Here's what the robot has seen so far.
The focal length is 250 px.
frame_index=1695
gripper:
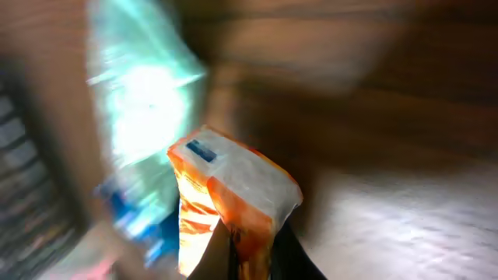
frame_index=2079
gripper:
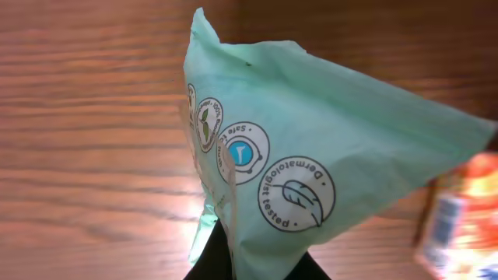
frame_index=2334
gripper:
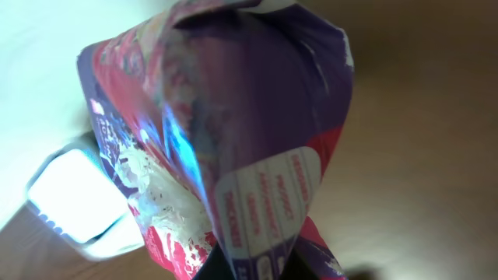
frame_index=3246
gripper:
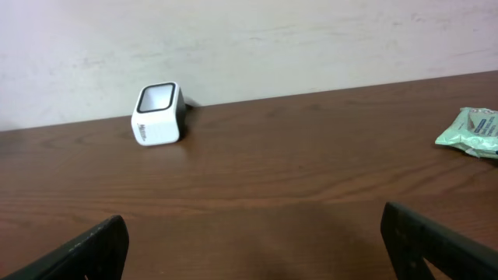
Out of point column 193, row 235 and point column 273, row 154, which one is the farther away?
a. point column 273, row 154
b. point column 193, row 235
a

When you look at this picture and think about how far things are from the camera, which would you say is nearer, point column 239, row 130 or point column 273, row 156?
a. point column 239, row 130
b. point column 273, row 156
b

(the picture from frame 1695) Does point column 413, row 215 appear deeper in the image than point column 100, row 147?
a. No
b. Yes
a

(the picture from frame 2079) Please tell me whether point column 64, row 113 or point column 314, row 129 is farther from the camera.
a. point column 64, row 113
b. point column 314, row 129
a

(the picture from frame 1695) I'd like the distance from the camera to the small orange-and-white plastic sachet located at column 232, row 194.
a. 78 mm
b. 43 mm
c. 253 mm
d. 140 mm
a

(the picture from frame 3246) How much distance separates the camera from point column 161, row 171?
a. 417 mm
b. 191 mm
a

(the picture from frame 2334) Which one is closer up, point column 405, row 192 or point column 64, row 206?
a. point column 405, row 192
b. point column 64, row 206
a

